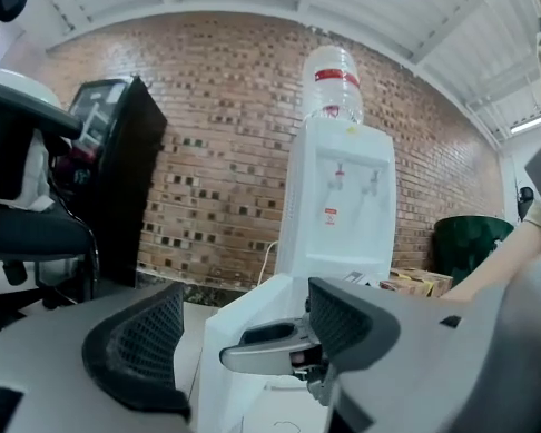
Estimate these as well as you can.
**Question:** Find the dispenser. Give the pixel, then the depth in centimeters.
**Answer:** (342,194), 45.4 centimeters

**Question:** Compute the depth of the point at (259,245) in camera coordinates.
**Answer:** Around 93.8 centimeters

**Question:** What is the distance between the camera and the point at (251,234)?
**Answer:** Around 92.9 centimeters

